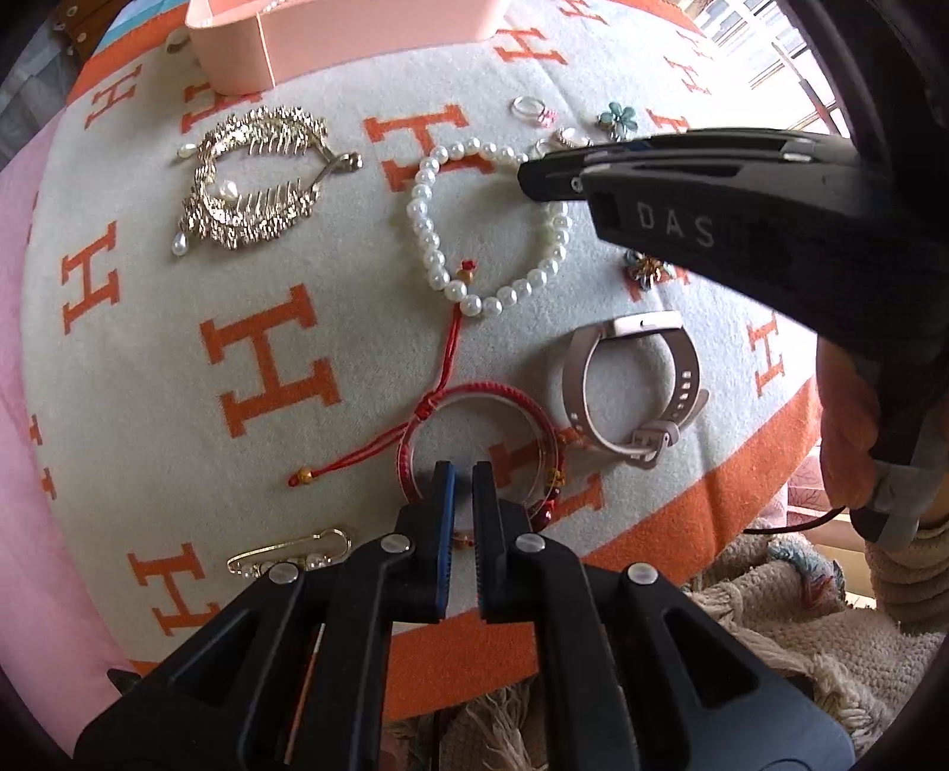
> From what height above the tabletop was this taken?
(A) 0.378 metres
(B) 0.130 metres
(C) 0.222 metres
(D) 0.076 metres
(B)
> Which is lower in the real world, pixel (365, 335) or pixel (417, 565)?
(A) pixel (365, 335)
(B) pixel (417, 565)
(A)
